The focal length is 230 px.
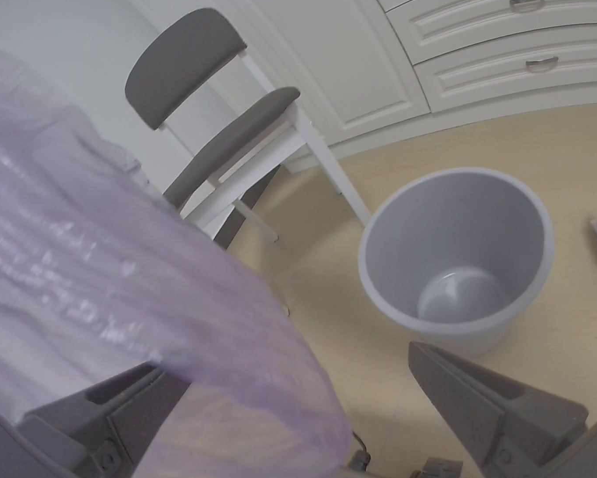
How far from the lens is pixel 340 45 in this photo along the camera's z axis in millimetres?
596

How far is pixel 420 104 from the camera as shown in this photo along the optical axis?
25.81 inches

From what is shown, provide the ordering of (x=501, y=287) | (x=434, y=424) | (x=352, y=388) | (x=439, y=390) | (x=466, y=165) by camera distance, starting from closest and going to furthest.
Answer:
(x=439, y=390) → (x=434, y=424) → (x=501, y=287) → (x=352, y=388) → (x=466, y=165)

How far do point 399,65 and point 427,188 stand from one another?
22.07 inches

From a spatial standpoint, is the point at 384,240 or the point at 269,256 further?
the point at 269,256

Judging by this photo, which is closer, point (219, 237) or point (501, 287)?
point (501, 287)

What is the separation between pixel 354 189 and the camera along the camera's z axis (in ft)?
1.45

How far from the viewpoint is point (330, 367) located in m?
0.46

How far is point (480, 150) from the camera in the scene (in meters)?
0.54

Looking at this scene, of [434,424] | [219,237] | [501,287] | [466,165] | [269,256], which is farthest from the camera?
[219,237]

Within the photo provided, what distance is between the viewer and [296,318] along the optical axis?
0.61m

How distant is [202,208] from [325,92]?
2.213 feet

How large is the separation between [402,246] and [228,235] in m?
1.02

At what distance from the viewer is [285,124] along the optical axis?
35.6 cm

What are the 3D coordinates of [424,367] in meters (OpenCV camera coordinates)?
(0.051, 0.053, 0.078)

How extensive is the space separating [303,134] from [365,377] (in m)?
0.47

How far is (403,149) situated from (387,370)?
2.434 feet

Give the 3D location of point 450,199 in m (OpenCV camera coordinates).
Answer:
(0.230, -0.058, 0.302)

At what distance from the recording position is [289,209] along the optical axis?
1.03 metres

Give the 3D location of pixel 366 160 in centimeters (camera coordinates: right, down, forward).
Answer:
(28.0, -32.3, 88.8)

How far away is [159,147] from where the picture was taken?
3.114ft

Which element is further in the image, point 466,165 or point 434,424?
point 466,165

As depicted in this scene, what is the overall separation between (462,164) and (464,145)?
94 mm
